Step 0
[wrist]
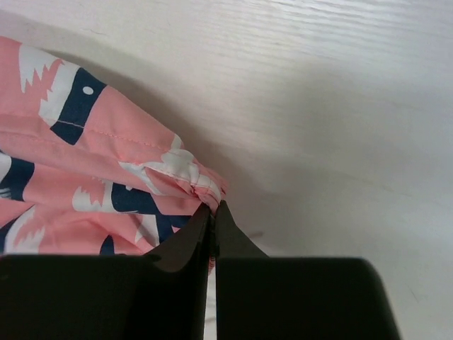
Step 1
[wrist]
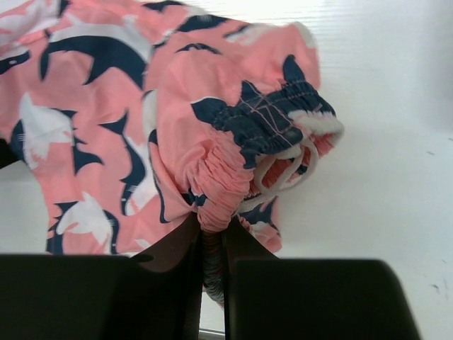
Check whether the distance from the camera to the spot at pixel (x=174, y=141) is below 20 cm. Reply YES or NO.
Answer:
YES
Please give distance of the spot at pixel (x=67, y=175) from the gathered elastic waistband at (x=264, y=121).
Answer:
35.1 cm
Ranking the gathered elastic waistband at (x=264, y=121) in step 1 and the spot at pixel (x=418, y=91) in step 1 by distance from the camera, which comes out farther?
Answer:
the spot at pixel (x=418, y=91) in step 1
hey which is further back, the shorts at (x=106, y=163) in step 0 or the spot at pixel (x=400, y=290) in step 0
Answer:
the spot at pixel (x=400, y=290) in step 0
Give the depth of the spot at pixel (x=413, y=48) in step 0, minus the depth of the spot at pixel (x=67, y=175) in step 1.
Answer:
-25.2 cm
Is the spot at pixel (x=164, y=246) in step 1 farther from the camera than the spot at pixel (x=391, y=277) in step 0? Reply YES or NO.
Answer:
NO
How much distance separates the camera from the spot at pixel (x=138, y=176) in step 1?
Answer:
34.6 cm
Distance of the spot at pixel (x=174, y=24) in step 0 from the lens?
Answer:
14.9 cm
